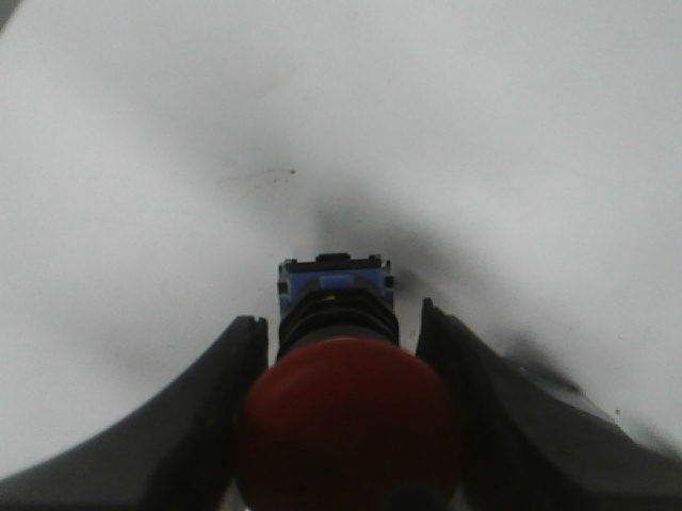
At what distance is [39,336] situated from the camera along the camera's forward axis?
16.9 cm

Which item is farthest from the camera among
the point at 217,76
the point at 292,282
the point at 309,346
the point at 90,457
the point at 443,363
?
the point at 217,76

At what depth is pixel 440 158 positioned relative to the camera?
0.167 meters

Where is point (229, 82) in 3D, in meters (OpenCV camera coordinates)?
(-0.034, -0.046, 0.160)

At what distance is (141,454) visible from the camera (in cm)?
6.8

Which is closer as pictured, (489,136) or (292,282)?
(292,282)

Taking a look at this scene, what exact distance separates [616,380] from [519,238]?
0.063 metres

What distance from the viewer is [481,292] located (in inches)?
6.92

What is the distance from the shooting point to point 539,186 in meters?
0.171

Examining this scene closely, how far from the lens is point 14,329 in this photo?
16.9cm

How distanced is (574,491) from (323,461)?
0.039 meters

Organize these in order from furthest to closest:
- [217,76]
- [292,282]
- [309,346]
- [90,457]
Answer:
[217,76], [292,282], [309,346], [90,457]

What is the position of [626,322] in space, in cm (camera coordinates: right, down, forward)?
(9.7, 3.1, 18.1)

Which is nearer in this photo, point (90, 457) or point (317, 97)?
point (90, 457)

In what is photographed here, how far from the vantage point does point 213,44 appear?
158 millimetres

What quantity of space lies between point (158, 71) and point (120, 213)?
0.148 feet

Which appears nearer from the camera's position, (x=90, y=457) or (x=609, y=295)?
(x=90, y=457)

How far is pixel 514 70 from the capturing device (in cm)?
16.4

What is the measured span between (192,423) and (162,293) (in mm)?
100

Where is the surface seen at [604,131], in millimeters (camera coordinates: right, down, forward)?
(84, -32, 169)

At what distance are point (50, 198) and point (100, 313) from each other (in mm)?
39

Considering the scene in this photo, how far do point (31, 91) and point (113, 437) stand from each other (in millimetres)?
125

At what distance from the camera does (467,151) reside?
168 mm
